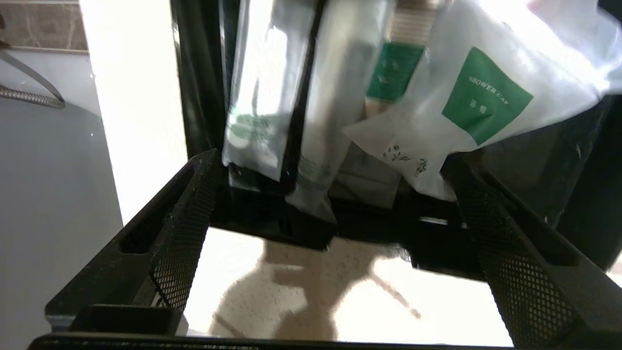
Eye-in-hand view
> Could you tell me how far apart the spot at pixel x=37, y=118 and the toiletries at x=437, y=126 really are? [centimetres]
73.2 centimetres
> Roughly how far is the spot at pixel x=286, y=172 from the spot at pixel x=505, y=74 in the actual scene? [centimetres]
12.1 centimetres
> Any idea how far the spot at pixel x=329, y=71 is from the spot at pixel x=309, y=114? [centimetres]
2.4 centimetres
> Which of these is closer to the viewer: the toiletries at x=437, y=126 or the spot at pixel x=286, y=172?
The toiletries at x=437, y=126
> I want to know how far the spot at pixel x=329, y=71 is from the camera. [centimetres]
15.4 centimetres
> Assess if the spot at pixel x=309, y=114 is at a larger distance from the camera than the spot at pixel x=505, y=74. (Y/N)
Y
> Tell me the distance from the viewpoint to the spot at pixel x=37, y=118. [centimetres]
58.6 centimetres
